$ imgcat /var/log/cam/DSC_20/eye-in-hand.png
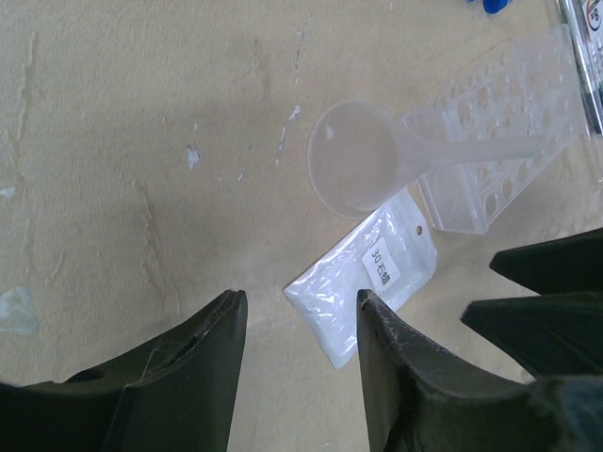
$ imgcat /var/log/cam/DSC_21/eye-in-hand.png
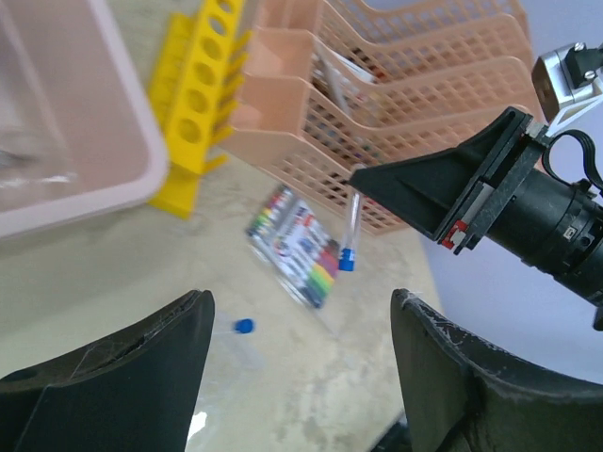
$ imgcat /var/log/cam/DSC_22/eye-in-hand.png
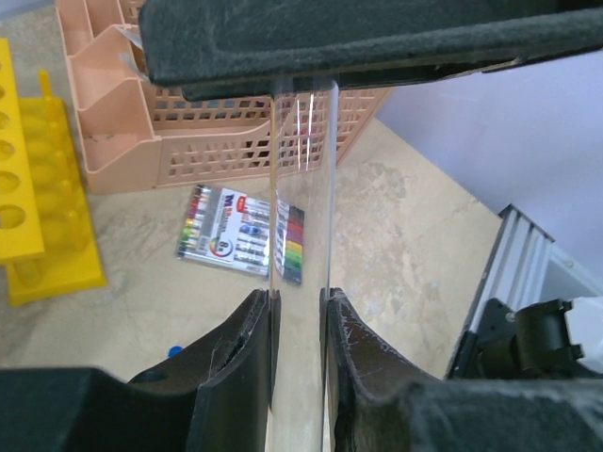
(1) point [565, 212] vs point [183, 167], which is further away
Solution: point [565, 212]
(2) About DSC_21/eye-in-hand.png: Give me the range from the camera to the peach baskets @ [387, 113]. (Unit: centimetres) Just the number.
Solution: 63.5
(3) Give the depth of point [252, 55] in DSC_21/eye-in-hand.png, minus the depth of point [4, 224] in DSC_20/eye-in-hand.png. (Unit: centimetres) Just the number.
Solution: 37.4
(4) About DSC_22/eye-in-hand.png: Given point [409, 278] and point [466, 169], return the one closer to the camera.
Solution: point [409, 278]
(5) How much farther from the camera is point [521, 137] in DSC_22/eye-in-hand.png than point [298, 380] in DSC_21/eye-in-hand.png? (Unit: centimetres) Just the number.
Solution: 11.1
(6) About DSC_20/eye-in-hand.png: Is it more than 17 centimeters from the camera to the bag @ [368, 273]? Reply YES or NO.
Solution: YES
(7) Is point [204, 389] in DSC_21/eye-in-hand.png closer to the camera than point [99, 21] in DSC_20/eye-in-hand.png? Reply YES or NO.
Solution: NO
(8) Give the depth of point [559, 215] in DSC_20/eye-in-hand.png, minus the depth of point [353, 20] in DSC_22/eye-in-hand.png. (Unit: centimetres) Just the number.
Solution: 26.0
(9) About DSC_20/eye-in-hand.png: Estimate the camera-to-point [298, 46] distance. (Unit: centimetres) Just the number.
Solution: 19.1
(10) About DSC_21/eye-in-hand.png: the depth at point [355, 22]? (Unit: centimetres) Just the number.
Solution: 65.1
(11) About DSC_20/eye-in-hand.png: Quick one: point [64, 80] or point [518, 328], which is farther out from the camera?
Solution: point [518, 328]
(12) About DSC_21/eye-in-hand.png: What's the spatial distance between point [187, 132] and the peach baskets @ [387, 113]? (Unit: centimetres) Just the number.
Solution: 37.8
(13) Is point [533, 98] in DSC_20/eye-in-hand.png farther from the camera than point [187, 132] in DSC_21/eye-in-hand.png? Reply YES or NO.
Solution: NO
